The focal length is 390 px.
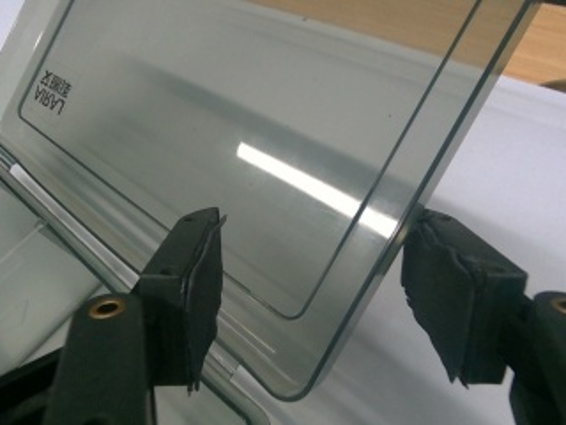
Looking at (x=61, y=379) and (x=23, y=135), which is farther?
(x=23, y=135)

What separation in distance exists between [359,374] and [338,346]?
0.036 ft

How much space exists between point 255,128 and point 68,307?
0.377 ft

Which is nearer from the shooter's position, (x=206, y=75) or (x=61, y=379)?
(x=61, y=379)

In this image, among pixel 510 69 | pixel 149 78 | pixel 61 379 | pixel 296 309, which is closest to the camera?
pixel 61 379

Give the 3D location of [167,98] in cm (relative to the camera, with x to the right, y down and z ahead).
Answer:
(-6.6, -6.5, 21.9)

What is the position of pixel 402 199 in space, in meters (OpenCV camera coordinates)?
(0.048, -0.005, 0.156)

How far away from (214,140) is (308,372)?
11.9 cm

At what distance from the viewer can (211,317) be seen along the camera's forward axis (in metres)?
0.084

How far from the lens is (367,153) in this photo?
172 millimetres

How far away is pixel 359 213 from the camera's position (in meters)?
0.156

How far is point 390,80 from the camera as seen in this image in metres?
0.195

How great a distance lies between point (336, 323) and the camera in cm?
13.4

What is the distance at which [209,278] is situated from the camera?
0.083m

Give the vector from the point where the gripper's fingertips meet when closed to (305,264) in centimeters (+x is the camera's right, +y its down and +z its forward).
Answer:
(0.1, 1.4, 3.6)

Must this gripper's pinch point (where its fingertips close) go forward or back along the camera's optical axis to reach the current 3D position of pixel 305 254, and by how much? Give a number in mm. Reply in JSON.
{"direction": "forward", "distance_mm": 38}

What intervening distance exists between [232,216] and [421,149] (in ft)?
0.286

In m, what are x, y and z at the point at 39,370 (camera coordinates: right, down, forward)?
(-0.038, 0.025, 0.060)

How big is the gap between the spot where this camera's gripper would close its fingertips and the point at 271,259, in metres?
0.043

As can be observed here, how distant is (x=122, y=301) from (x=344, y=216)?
0.345 feet

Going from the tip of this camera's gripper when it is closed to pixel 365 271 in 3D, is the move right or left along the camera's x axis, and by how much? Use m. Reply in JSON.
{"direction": "right", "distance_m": 0.022}

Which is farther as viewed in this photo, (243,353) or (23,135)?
(23,135)

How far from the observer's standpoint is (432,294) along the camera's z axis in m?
0.082

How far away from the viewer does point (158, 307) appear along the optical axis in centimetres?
6.9

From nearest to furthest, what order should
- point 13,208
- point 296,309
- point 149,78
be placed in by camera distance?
point 296,309 → point 13,208 → point 149,78

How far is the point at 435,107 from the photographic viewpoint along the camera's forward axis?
180 mm

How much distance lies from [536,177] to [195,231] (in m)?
0.137
